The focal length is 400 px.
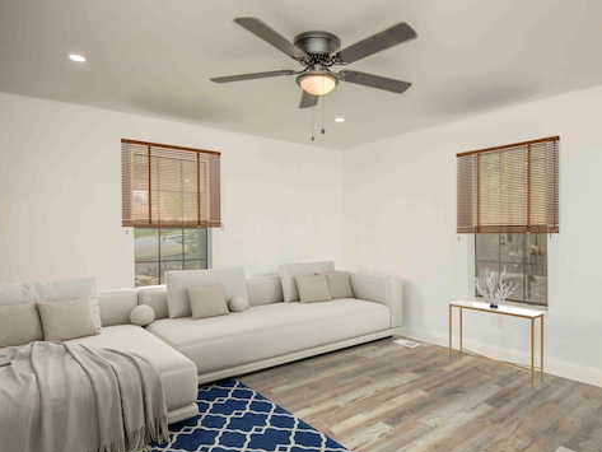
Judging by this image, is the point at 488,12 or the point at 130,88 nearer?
the point at 488,12

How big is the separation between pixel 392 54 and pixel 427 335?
10.9 feet

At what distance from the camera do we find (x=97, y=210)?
4.23 metres

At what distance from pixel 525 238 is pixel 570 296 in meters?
0.73

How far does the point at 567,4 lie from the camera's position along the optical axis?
2.14 meters

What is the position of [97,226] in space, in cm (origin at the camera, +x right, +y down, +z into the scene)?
(-205, 1, 422)

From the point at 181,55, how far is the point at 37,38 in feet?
2.82

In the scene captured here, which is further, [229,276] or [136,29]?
[229,276]

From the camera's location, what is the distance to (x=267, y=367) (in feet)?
12.7

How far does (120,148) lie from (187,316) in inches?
74.4

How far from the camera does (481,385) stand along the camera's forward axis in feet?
10.8

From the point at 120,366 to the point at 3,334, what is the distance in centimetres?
114

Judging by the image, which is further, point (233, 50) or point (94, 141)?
point (94, 141)

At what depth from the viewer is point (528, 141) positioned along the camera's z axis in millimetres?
3778

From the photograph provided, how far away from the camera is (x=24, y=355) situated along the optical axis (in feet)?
9.36

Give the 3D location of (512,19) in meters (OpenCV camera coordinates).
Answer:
(1.26, -1.23, 2.31)

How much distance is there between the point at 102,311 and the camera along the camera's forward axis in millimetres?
3801

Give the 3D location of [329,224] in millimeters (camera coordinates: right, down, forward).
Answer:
(440, -11, 5990)

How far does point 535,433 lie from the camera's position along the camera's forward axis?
247cm

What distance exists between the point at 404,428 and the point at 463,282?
2211mm

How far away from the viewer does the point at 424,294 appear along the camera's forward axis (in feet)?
15.7

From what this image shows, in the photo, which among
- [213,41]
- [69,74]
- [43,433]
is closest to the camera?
[43,433]

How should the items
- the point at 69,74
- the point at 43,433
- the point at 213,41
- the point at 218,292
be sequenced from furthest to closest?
the point at 218,292 > the point at 69,74 > the point at 213,41 > the point at 43,433
